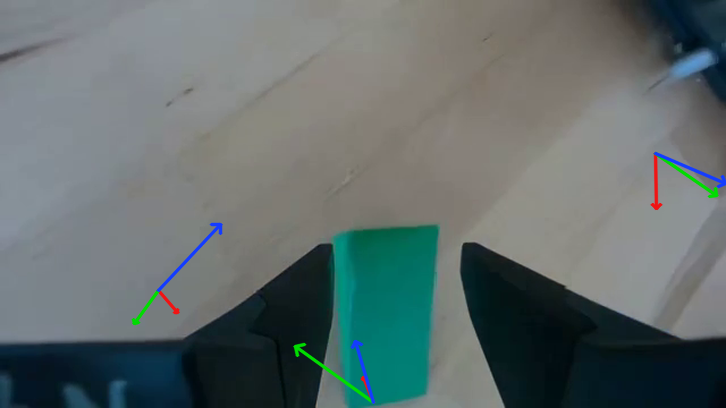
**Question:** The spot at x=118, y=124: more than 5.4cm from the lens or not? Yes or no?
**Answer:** Yes

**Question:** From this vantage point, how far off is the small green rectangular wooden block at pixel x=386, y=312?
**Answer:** 12.4cm

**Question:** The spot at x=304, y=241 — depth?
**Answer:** 13.0cm

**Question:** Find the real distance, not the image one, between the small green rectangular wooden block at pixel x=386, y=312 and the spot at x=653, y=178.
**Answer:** 16.9cm

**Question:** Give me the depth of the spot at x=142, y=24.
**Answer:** 12.7cm

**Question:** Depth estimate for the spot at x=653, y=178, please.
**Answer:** 19.2cm

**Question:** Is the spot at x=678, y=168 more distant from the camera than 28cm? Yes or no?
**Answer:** No

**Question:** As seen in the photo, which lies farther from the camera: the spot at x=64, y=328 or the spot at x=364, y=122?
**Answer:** The spot at x=364, y=122

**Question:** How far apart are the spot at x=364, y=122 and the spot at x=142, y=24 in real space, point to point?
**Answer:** 8.6cm

